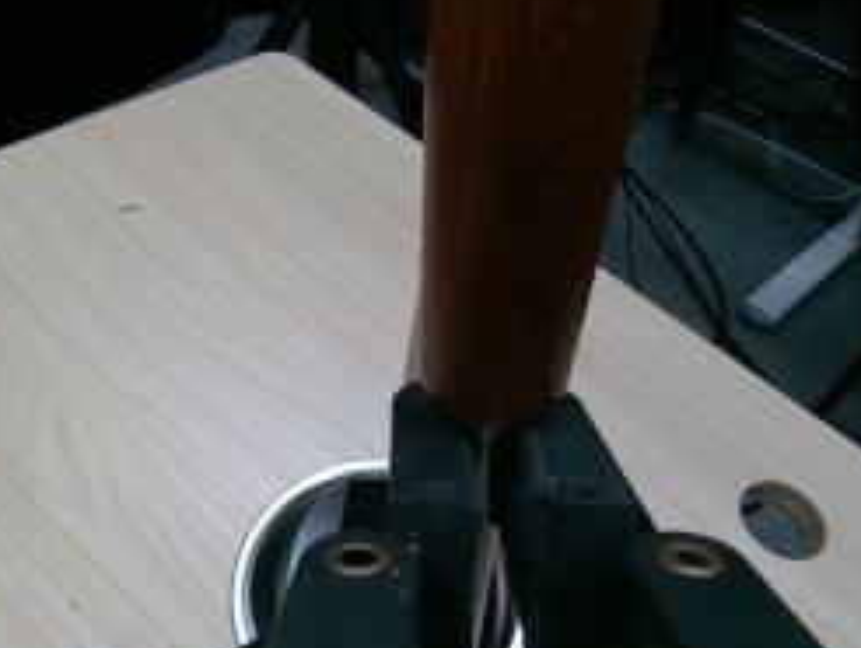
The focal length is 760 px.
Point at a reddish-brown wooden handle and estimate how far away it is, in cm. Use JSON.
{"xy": [540, 33], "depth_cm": 6.2}
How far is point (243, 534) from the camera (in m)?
0.39
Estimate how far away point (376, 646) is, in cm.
6.1
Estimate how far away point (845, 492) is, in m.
0.44
